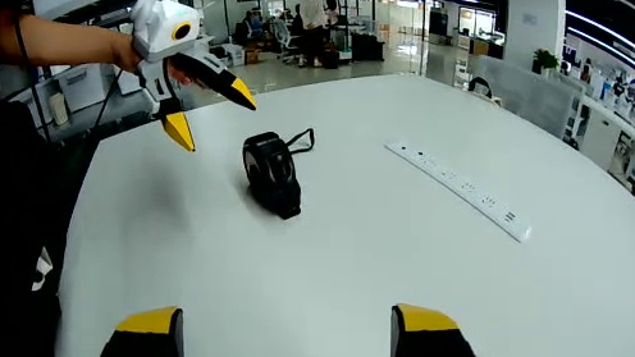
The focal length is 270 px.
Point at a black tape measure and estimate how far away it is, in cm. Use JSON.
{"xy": [268, 156], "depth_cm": 31.2}
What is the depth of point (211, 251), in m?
0.291
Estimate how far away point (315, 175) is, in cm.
40.3
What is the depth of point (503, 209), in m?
0.307
